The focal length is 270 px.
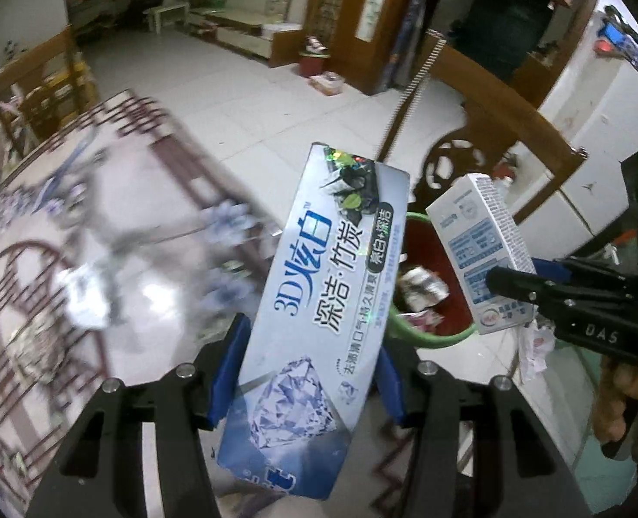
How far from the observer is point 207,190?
31.5cm

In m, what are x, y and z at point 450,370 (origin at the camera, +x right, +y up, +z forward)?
(0.593, -0.500, 1.018)

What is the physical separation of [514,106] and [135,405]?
64.5 cm

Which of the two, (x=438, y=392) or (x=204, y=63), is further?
(x=204, y=63)

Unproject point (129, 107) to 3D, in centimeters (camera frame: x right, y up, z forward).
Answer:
(-38.0, 30.5, 37.2)

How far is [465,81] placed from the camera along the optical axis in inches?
15.45

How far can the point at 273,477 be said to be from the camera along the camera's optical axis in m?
0.074

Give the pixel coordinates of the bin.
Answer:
[436,278]

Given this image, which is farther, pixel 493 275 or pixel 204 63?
pixel 204 63

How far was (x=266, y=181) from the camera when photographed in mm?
1292

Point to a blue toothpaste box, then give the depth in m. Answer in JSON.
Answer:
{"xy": [323, 308], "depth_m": 0.094}

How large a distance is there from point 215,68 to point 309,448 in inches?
104.81

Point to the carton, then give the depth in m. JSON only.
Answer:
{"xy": [479, 248], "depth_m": 0.160}

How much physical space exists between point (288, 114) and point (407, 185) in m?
1.789

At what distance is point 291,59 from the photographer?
6.515ft

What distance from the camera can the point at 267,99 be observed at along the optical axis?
1663 mm

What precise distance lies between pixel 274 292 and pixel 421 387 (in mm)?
60

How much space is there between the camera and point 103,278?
9.25 inches

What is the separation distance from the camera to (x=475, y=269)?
16.7 cm

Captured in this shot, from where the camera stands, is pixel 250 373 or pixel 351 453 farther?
pixel 351 453

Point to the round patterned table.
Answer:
(50, 248)
